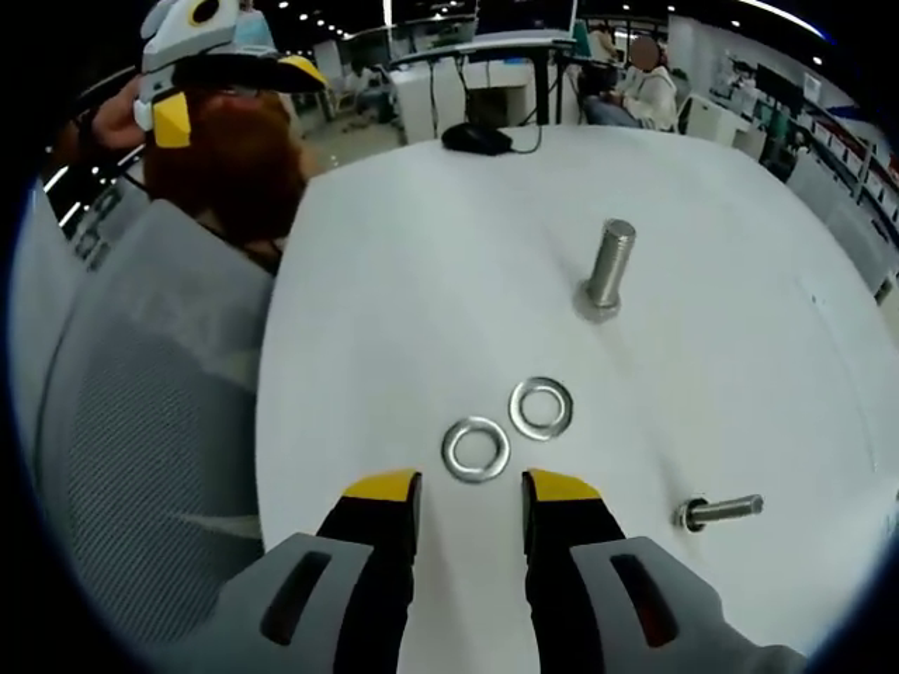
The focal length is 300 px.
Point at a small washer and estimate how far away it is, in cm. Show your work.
Location: (472, 424)
Edge pixels: (441, 450), (510, 450)
Size in pixels = 510 − 441 = 69 px
Actual size ≈ 3.6 cm
Distance from the camera = focal length × actual size ÷ size in pixels = 300 × 3.6 ÷ 69 = 15.7 cm
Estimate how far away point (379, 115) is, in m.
3.150
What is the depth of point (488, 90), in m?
1.663
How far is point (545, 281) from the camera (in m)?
0.208
